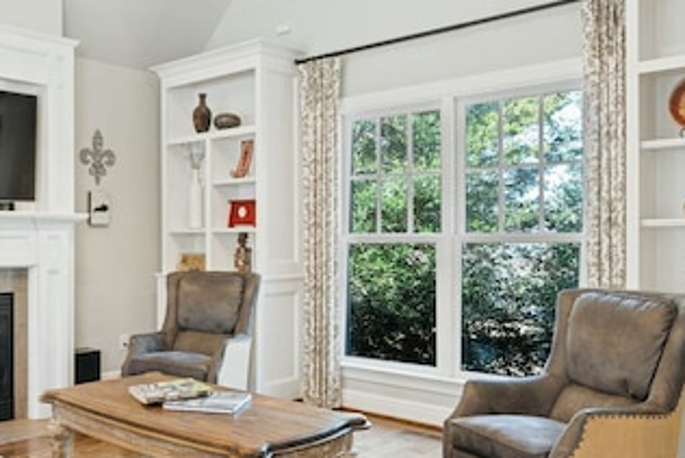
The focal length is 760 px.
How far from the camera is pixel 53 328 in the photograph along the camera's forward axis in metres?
4.88

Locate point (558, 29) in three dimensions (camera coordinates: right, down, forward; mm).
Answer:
(1179, -1118, 4601)

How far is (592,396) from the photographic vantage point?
11.3 ft

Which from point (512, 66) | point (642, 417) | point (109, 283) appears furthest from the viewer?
point (109, 283)

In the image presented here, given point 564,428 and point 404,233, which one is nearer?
point 564,428

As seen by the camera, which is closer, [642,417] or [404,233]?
[642,417]

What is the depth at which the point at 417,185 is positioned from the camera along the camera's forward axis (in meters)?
5.25

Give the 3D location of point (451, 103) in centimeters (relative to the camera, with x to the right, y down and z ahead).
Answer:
(66, -79, 501)

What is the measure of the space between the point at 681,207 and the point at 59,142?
3.72 m

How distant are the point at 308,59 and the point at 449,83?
1.08 m

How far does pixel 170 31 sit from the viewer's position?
19.4 ft

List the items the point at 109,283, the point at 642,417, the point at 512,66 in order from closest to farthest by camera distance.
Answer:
1. the point at 642,417
2. the point at 512,66
3. the point at 109,283

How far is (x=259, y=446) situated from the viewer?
8.19ft

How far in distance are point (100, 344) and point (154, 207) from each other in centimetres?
122

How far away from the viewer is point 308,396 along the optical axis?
539 cm

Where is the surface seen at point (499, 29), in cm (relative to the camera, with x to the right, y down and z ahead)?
(90, -119, 481)

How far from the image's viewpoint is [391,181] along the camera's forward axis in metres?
5.36

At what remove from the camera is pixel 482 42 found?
488 centimetres

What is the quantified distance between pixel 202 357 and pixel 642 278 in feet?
7.92

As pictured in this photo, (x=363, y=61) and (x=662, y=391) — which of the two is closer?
(x=662, y=391)

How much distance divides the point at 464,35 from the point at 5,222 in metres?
3.13

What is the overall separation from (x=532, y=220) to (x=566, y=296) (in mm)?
1124

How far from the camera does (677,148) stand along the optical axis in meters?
4.09
